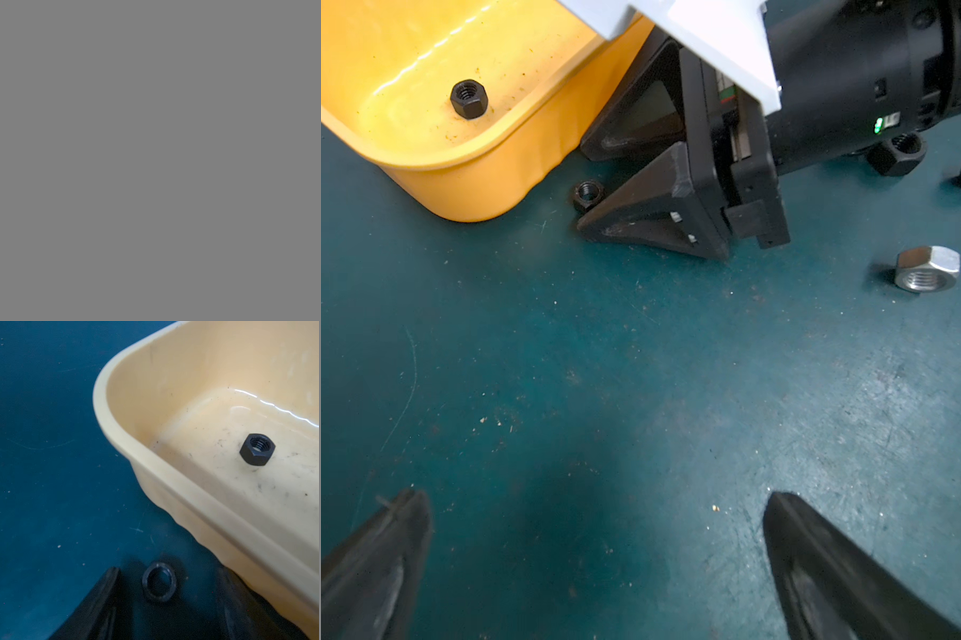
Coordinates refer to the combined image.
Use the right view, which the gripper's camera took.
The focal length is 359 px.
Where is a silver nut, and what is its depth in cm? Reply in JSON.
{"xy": [926, 268], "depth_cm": 17.4}
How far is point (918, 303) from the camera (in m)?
0.189
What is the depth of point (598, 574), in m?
0.154
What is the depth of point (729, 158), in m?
0.149
